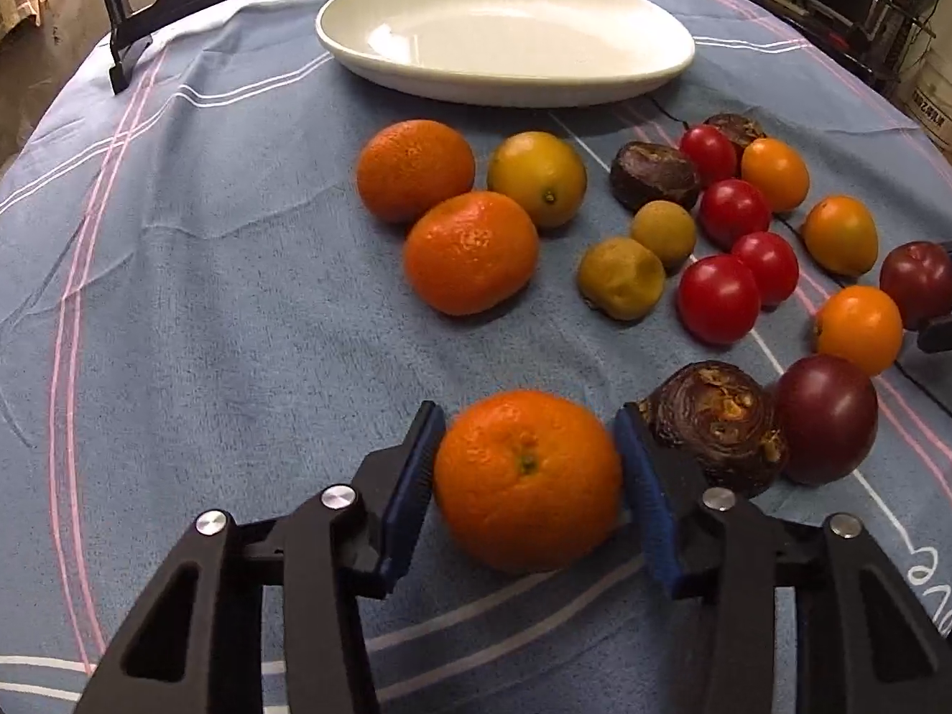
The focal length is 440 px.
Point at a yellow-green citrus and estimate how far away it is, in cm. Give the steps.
Location: (536, 178)
Edge pixels: (500, 144), (580, 208)
Size in pixels = √((580 − 500)² + (208 − 144)²) = 102 px
Actual size ≈ 3.7 cm
Depth = focal length × actual size / size in pixels = 440 × 3.7 / 102 = 16.0 cm
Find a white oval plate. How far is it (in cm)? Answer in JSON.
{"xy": [608, 81], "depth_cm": 18.6}
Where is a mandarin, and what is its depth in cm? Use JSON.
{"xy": [528, 480], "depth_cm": 8.5}
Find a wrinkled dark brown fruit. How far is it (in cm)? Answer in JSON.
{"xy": [716, 433], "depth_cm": 10.5}
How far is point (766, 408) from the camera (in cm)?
10.9
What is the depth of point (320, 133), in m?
0.193
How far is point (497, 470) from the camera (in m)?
0.086
